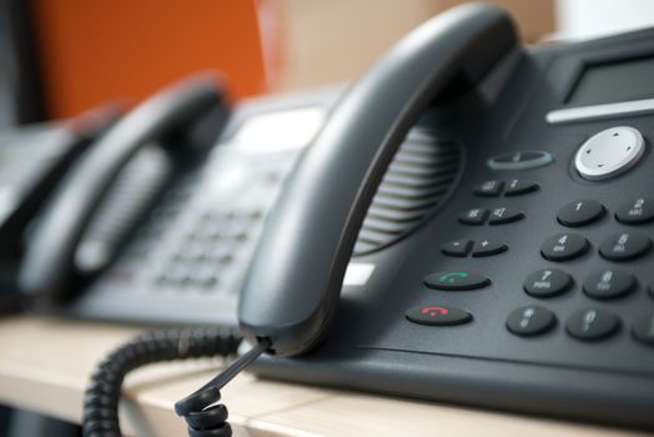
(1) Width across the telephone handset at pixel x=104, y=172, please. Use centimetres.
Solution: 5.0
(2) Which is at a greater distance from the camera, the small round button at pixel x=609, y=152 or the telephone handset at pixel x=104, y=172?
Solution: telephone handset
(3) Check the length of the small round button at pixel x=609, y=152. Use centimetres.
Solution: 2.9
